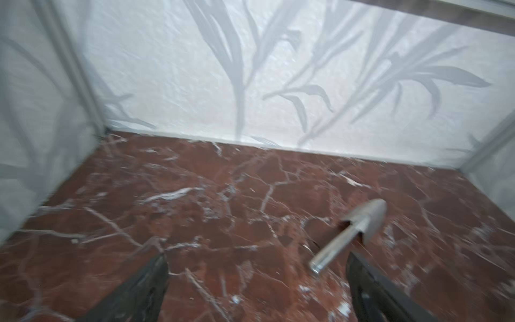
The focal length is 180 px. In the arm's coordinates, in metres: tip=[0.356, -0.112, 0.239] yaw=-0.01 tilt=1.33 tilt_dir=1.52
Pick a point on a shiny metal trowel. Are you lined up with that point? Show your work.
Shiny metal trowel: at (365, 218)
Where the gripper would land if lowered straight down: below the picture
Offset right in the picture ≈ 0.269 m
Offset up in the picture ≈ 0.177 m
Picture right, in the arm's axes = (cos(yaw), sin(yaw)) = (cos(-0.01), sin(-0.01)) = (1.000, -0.010)
Picture up, in the arm's axes = (-sin(yaw), cos(yaw)) = (0.010, 1.000)
Move = offset right × picture right + offset up × picture up = 0.269 × (1.000, -0.010) + 0.177 × (0.010, 1.000) = (0.271, 0.174) m
New position = tip + move = (0.356, -0.112) + (0.271, 0.174) = (0.627, 0.062) m
Length of the move = √(0.271² + 0.174²) = 0.322 m
Lined up (within 0.02 m)? 0.322 ≥ 0.02, so no
